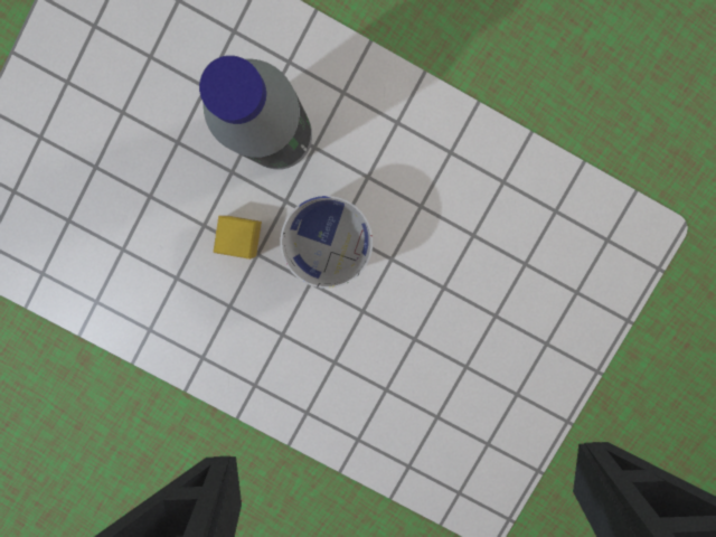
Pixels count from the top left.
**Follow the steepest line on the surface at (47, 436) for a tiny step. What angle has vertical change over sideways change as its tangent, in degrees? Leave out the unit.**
0

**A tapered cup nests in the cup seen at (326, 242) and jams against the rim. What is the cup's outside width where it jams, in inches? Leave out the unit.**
2

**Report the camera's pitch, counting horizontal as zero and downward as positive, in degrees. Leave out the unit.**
85

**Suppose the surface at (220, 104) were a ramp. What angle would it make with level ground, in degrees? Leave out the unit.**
0

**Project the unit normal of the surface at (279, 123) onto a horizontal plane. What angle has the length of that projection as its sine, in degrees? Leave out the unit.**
68

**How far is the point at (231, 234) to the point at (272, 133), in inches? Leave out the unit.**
5

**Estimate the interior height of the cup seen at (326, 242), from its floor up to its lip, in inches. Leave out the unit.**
2

